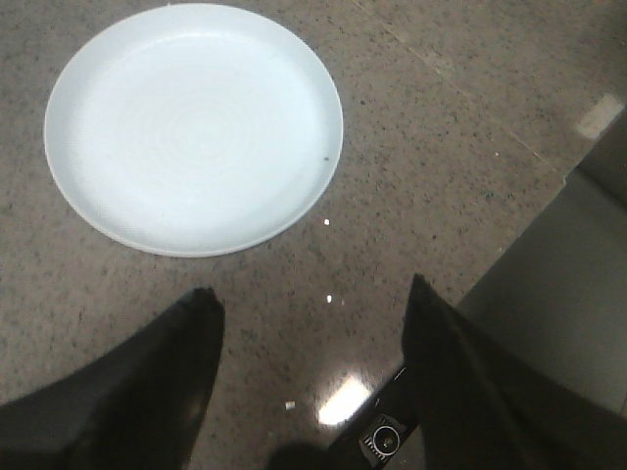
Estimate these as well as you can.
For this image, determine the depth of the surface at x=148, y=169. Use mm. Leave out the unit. 310
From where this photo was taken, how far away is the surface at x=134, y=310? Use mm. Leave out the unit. 280
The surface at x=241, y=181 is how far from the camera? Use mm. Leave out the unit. 312
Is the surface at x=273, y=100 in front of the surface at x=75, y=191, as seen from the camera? No
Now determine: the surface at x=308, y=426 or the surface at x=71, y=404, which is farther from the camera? surface at x=308, y=426
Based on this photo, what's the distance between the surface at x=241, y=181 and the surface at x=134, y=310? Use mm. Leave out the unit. 101
